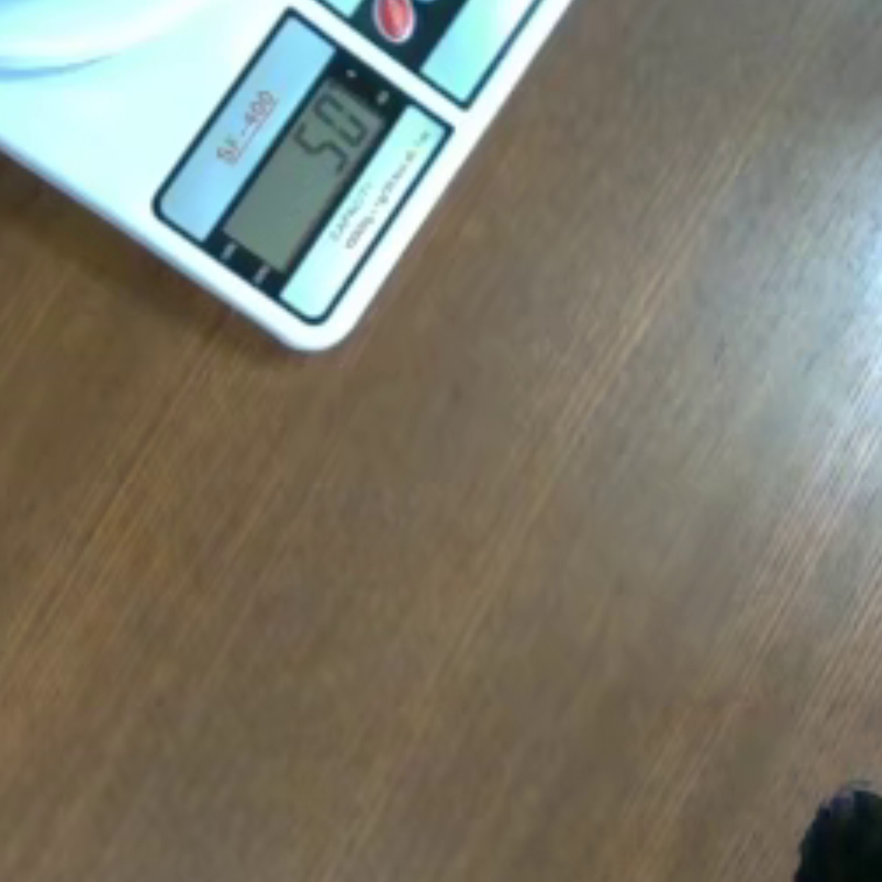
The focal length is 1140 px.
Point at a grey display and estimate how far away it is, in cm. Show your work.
Position in the image: (330, 141)
Opposite edges: (252, 250), (360, 99)
Apparent size = sqrt((360 - 252)^2 + (250 - 99)^2) = 186 px
Physical size ≈ 5.1 cm
Depth = focal length * physical size / apparent size = 1140 * 5.1 / 186 = 31.3 cm
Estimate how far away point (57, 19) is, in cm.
28.7
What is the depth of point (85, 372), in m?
0.318
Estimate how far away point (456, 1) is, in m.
0.313
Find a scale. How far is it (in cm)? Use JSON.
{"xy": [243, 75], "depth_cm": 30.4}
